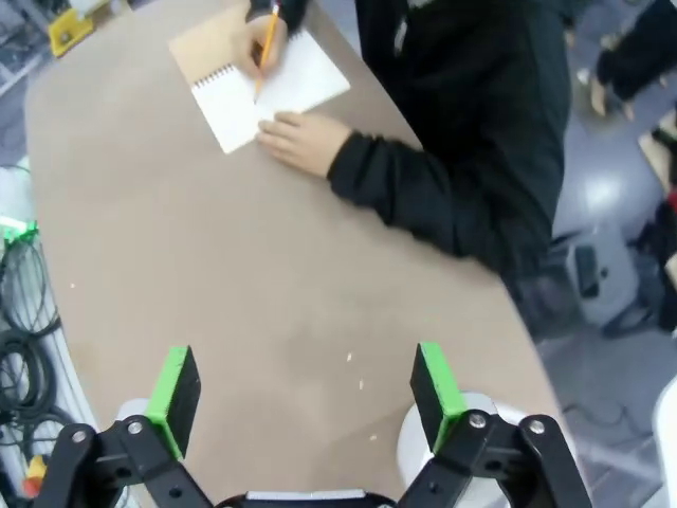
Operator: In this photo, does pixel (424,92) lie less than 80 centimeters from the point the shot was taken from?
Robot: yes
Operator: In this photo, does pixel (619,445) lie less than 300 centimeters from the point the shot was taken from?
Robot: yes
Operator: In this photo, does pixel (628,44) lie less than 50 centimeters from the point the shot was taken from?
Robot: no
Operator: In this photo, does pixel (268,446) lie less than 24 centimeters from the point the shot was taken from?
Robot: no
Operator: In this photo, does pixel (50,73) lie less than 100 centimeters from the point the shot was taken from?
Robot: yes
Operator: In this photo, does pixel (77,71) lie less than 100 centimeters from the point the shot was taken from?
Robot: yes
